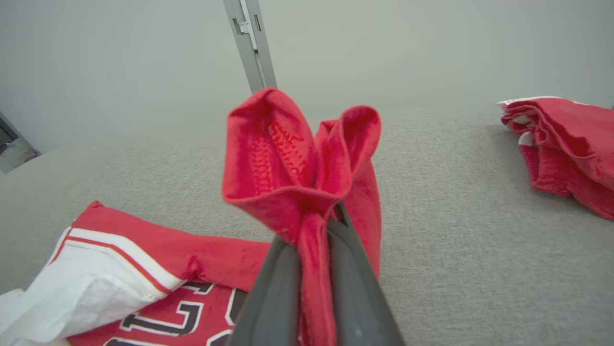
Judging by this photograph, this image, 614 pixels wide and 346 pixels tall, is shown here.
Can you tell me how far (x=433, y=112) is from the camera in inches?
13.84

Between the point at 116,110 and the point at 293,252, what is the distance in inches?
38.07

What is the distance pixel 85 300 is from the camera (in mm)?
152

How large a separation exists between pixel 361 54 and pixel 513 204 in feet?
1.682

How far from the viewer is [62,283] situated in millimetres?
166

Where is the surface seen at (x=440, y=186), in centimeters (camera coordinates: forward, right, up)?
(22.6, 13.1, -1.4)

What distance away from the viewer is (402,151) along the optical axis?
278 millimetres

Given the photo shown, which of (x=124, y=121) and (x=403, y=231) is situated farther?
(x=124, y=121)

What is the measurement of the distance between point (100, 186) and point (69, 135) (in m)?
0.839

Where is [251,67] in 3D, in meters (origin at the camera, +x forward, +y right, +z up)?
(0.648, -0.145, 0.286)

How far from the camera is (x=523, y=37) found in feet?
1.730

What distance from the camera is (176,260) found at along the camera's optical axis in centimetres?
17.7

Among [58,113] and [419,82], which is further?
[58,113]

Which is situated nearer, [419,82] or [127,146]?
[127,146]

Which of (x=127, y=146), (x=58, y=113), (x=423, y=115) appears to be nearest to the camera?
(x=423, y=115)

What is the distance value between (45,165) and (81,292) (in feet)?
1.424

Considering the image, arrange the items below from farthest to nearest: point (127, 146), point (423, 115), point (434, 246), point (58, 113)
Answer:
point (58, 113) → point (127, 146) → point (423, 115) → point (434, 246)

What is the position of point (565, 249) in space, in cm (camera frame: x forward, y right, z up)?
(16.4, 19.2, -5.7)

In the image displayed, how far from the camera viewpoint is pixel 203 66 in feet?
2.153

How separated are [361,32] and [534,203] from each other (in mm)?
520

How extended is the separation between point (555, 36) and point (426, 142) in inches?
22.43

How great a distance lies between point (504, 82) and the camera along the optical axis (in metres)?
0.595

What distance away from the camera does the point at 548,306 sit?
140mm
